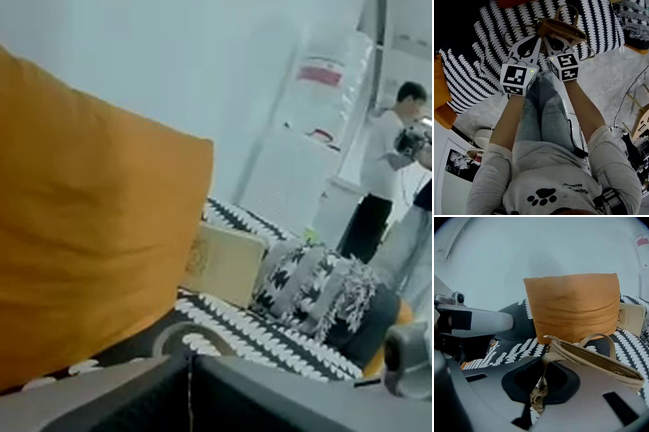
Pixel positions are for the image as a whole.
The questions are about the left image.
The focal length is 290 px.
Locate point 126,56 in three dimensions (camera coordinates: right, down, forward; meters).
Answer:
(-0.167, -0.309, 0.495)

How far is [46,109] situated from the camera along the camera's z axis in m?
0.23

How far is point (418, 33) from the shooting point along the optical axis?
9.118 ft

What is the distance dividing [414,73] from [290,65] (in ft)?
12.84

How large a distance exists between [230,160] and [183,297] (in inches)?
22.87

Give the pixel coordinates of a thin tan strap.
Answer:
(191,408)

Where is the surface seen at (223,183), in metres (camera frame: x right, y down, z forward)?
(0.029, -0.120, 1.057)

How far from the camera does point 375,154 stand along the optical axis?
1971 mm

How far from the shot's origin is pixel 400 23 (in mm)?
2760

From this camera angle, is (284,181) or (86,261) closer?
(86,261)

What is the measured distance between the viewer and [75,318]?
0.32m

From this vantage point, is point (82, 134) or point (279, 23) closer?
point (82, 134)

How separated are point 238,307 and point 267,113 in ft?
2.66

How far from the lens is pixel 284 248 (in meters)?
0.65

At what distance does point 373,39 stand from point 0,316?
4.14 m

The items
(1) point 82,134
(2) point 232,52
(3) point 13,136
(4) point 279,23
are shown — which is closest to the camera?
(3) point 13,136

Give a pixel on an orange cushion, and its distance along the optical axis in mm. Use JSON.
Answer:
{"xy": [29, 217], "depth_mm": 227}

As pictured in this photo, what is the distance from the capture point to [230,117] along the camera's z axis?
92.7 centimetres

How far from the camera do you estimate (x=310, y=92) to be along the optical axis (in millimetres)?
1053
